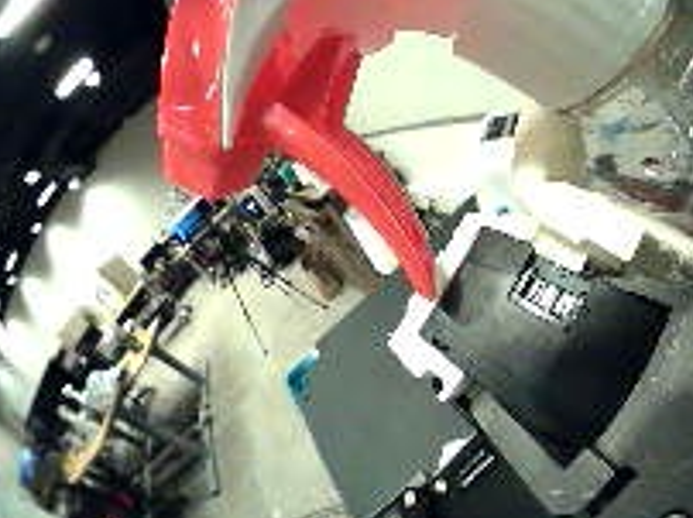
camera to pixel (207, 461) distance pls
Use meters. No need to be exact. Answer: Depth: 1.42 meters.
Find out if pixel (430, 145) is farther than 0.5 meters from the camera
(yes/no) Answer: Yes.
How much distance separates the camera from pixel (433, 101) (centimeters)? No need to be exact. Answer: About 82 centimeters.
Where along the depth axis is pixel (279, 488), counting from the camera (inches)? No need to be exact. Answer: Approximately 43 inches.
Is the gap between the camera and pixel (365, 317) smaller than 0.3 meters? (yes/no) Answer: No.
